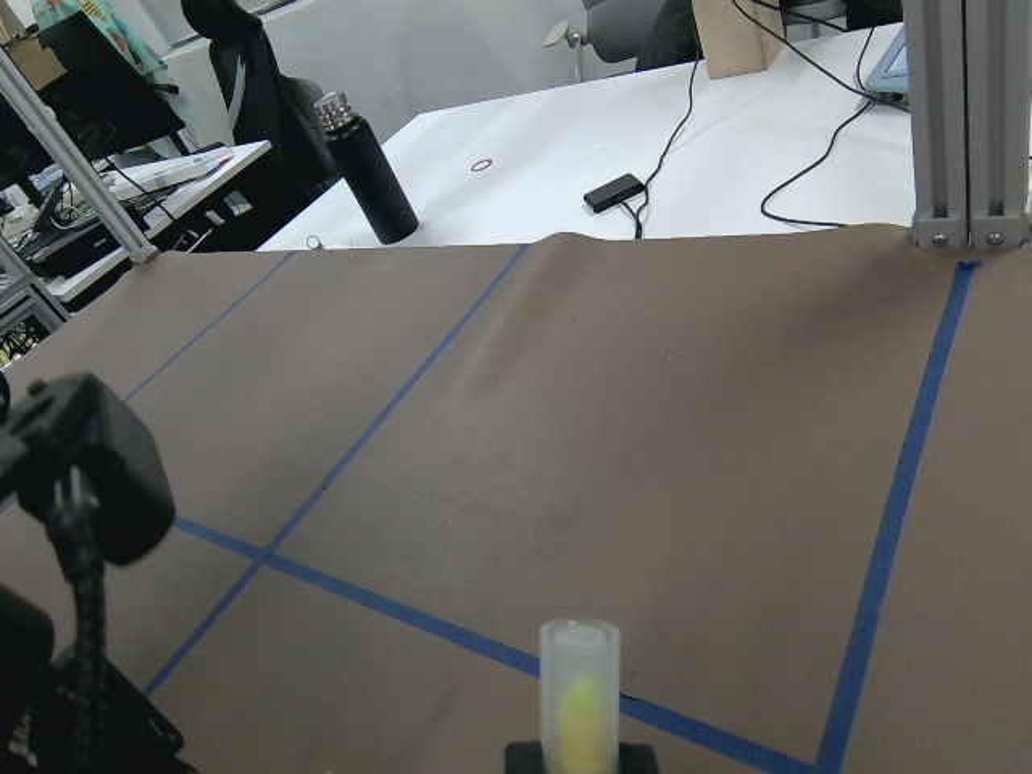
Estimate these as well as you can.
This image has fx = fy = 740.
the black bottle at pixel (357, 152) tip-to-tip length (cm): 22.8
